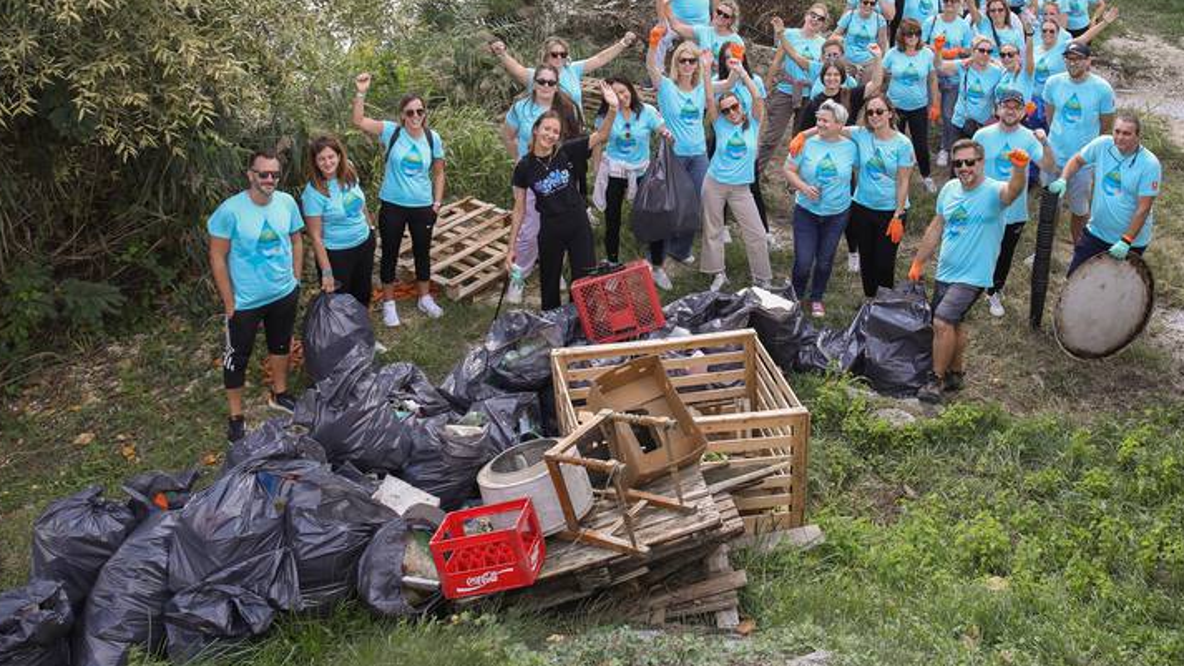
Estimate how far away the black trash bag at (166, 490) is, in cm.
558.2
